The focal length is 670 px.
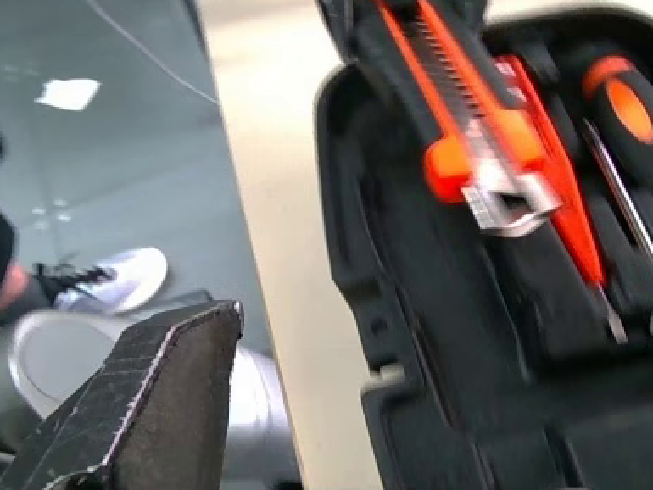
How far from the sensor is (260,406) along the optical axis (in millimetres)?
447

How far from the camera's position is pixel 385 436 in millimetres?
174

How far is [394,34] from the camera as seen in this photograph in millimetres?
214

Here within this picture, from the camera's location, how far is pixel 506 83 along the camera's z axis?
186 millimetres

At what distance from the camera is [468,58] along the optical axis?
0.197m

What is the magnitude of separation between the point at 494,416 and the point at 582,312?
4.0 cm

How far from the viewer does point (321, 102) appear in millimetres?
247

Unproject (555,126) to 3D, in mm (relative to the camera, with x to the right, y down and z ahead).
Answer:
(82, -43, 237)

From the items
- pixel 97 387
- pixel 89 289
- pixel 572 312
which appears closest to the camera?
pixel 97 387

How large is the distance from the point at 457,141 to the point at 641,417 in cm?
9.0

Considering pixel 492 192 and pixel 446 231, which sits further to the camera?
pixel 446 231

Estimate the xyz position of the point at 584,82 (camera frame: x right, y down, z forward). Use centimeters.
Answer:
(9.9, -6.3, 25.3)

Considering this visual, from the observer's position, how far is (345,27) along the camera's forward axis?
0.724 ft

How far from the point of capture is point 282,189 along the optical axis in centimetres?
26.6

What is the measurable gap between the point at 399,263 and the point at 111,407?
166 millimetres

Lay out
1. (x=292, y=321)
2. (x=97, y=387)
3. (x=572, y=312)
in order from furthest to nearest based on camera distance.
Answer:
(x=292, y=321) → (x=572, y=312) → (x=97, y=387)

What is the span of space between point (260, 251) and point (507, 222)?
0.356ft

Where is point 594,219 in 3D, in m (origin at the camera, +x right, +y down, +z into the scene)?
(0.088, -0.009, 0.213)

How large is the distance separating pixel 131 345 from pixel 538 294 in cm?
14.6

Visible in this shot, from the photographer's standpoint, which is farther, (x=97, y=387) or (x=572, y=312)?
(x=572, y=312)

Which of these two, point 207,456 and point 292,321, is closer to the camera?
point 207,456

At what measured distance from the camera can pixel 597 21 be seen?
0.853 ft

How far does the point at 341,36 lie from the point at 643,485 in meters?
0.161
